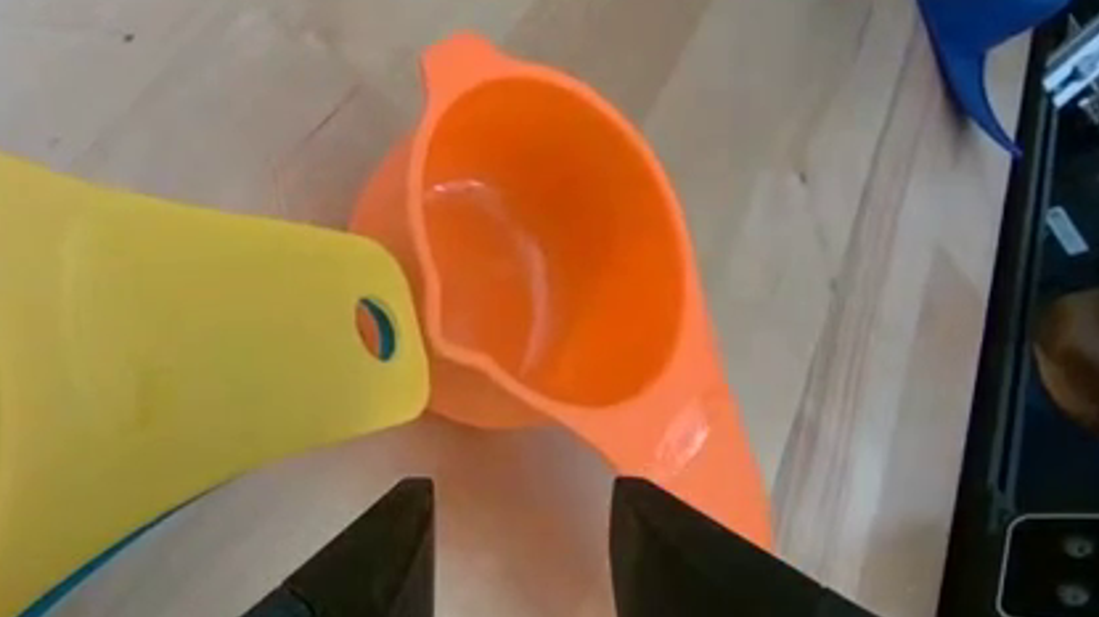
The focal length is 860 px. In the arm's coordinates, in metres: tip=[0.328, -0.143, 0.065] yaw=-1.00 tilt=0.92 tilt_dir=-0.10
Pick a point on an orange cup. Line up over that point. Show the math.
Orange cup: at (552, 274)
Where the gripper would land: (271, 555)
Gap right in the image: about 0.061 m
Gap up in the image: about 0.068 m
Image right, in the arm's axes = (cos(yaw), sin(yaw)) = (cos(-1.00), sin(-1.00)) = (0.540, -0.841)
Image up, in the arm's axes = (-sin(yaw), cos(yaw)) = (0.841, 0.540)
Move = gap right * image right + gap up * image up = 0.061 * (0.540, -0.841) + 0.068 * (0.841, 0.540) = (0.090, -0.015) m
Target = tip + move = (0.328, -0.143) + (0.090, -0.015) = (0.418, -0.158) m
Length of the move = sqrt(0.090^2 + (-0.015)^2) = 0.091 m
Lined up to begin with (within 0.02 m)? 0.091 >= 0.02, so no
